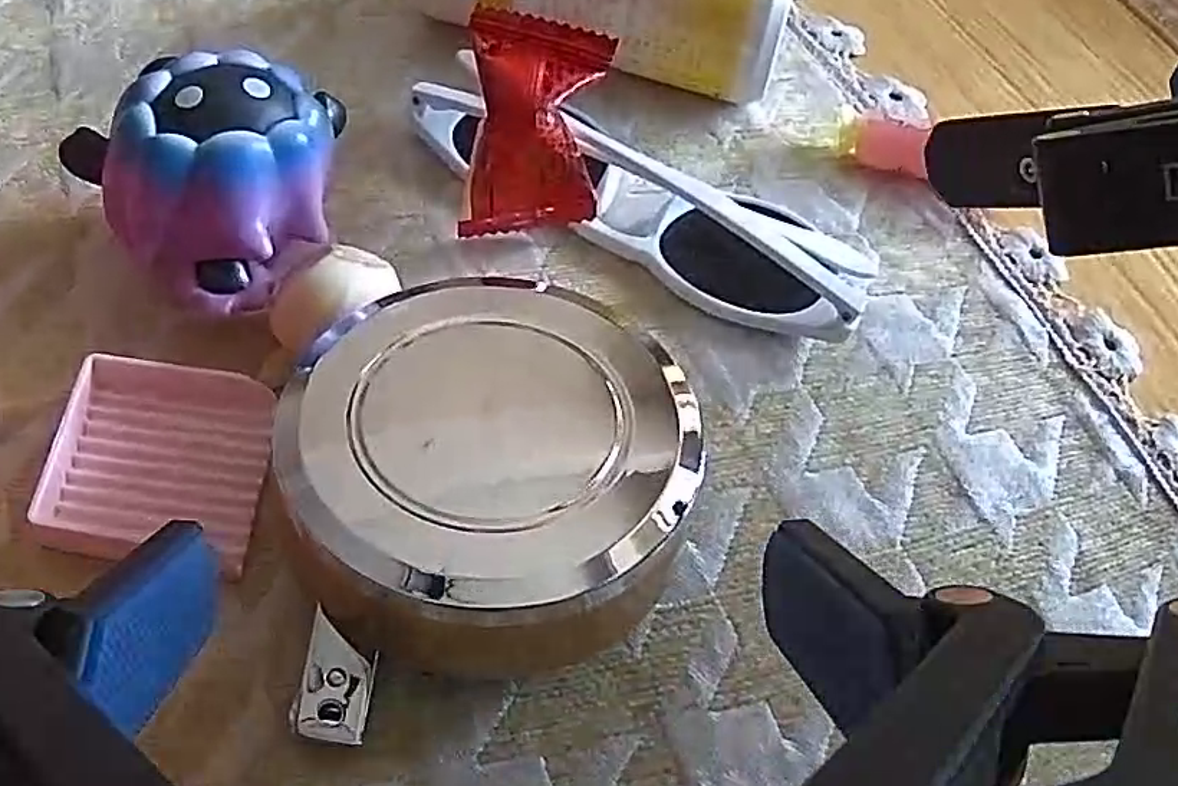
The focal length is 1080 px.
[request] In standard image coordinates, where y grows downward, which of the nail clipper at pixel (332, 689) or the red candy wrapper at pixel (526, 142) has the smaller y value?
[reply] The red candy wrapper.
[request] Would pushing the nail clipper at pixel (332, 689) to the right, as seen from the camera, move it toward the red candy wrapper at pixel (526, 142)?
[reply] Yes.
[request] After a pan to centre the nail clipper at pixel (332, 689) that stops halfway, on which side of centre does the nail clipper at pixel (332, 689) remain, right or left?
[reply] Left.
